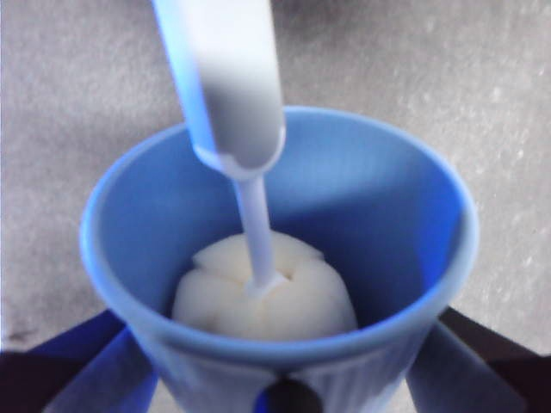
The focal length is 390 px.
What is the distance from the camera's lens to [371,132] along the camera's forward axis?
100mm

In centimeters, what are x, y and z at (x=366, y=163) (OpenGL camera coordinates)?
(2.3, 1.1, -10.5)

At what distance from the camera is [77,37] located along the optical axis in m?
0.144

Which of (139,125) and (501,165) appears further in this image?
(501,165)

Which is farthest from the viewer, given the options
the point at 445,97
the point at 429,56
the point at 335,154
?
the point at 445,97

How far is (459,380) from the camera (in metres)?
0.078

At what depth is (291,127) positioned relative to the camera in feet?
0.356

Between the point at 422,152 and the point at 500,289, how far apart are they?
426 mm

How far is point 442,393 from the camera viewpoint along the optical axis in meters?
0.084

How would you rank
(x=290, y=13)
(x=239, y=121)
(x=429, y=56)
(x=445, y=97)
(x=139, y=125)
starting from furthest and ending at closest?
(x=445, y=97), (x=429, y=56), (x=290, y=13), (x=139, y=125), (x=239, y=121)

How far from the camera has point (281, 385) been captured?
0.060 m

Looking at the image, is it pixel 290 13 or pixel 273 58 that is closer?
pixel 273 58

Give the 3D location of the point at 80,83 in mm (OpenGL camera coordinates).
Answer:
(-77, 46, -148)

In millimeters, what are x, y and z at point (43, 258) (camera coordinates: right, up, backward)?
(-96, -21, -157)

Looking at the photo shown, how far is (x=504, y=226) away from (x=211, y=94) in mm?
416

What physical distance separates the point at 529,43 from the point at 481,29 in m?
0.078

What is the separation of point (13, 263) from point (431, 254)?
6.01 inches

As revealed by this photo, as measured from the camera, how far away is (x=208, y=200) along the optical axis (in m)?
0.114

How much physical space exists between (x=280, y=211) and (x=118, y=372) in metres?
0.064

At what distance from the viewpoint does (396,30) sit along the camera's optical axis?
236 mm

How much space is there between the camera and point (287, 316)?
0.312ft

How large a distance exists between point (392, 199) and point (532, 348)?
621 millimetres
